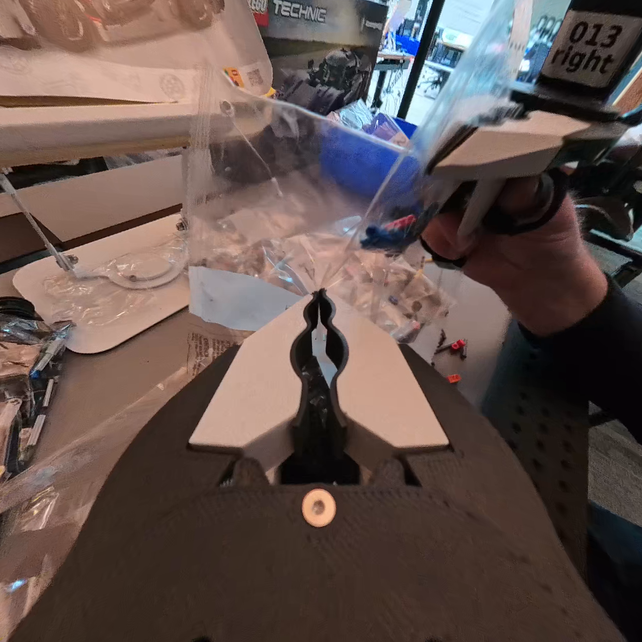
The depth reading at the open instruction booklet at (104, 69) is 19.0 cm.
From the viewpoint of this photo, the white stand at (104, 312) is 28.4 cm away.
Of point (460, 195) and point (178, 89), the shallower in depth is point (460, 195).
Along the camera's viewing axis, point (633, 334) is 25.0 cm out.
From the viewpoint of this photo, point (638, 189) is 142.2 cm away.
